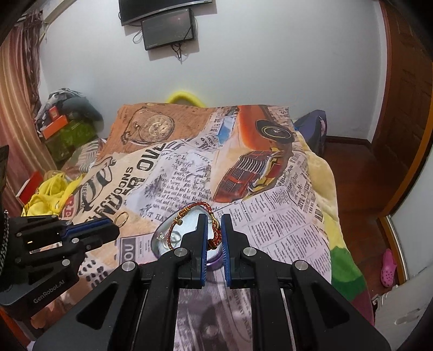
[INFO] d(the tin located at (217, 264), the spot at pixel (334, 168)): 143.9 centimeters
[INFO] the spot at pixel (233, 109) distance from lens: 70.8 centimeters
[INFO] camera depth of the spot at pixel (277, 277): 6.3 centimeters
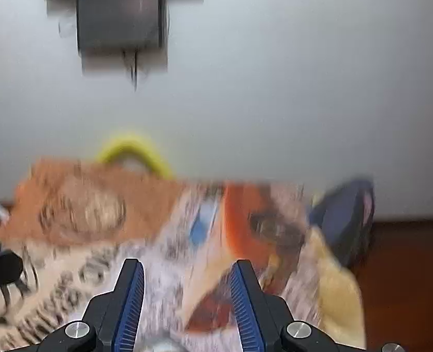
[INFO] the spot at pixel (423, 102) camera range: 148.2 centimeters
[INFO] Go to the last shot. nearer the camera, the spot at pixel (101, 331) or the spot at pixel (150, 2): the spot at pixel (101, 331)
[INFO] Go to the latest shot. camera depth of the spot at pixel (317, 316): 47.4 centimeters
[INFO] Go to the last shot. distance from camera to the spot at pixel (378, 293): 128.3 centimeters
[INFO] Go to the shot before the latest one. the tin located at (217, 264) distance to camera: 18.7 centimeters
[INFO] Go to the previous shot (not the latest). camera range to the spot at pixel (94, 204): 27.7 centimeters
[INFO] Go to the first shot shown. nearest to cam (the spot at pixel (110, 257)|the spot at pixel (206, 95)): the spot at pixel (110, 257)
